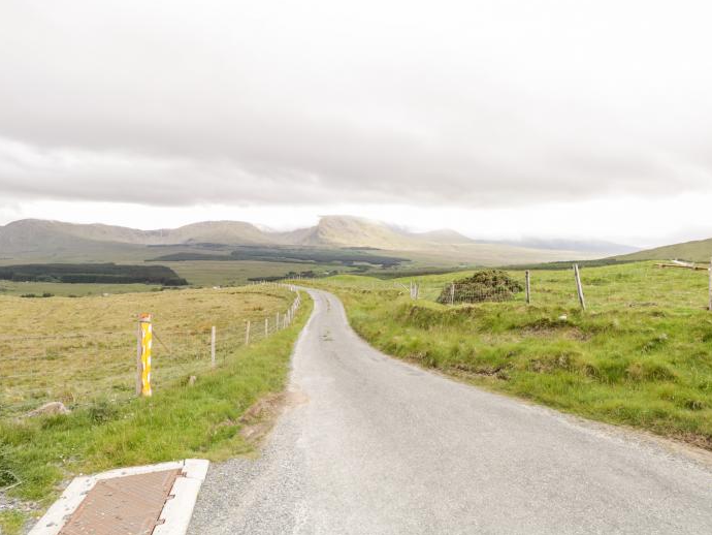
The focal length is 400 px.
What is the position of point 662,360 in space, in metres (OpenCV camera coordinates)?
(10.11, 3.09, 13.15)

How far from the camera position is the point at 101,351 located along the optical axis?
117 ft

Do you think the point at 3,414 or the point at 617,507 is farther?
the point at 3,414

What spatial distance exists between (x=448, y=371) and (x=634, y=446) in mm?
9075

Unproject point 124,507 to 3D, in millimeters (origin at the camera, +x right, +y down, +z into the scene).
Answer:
(-3859, 4006, 6700)

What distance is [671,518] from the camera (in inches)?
252

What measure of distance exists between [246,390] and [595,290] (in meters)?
28.2

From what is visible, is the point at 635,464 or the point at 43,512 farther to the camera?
the point at 635,464

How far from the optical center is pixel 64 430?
32.4 ft

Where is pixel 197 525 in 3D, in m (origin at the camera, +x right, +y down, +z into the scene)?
(-2.50, 4.08, 6.35)

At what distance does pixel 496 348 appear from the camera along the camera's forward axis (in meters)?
17.7

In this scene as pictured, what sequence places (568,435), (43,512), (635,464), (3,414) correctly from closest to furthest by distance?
(43,512) < (635,464) < (568,435) < (3,414)

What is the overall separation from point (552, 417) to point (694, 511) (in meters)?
4.96

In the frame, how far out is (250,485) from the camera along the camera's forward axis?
302 inches

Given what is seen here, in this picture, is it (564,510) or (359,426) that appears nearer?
(564,510)

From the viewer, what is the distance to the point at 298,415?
40.5 feet

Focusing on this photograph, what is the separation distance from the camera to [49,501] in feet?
22.7

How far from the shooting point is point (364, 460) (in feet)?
28.8

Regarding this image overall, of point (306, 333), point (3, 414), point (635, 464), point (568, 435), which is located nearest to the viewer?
point (635, 464)

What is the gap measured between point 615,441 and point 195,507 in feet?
30.9

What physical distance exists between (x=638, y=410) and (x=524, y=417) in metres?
2.99

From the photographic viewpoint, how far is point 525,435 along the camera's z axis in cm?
1009

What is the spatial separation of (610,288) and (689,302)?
453 inches
